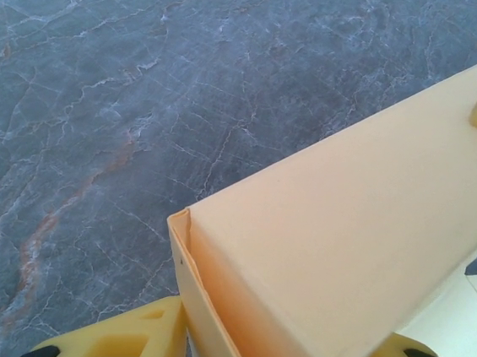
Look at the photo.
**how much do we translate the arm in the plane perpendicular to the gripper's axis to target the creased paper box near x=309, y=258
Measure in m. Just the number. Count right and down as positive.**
0.013, -0.037

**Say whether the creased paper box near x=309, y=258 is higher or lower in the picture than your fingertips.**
higher

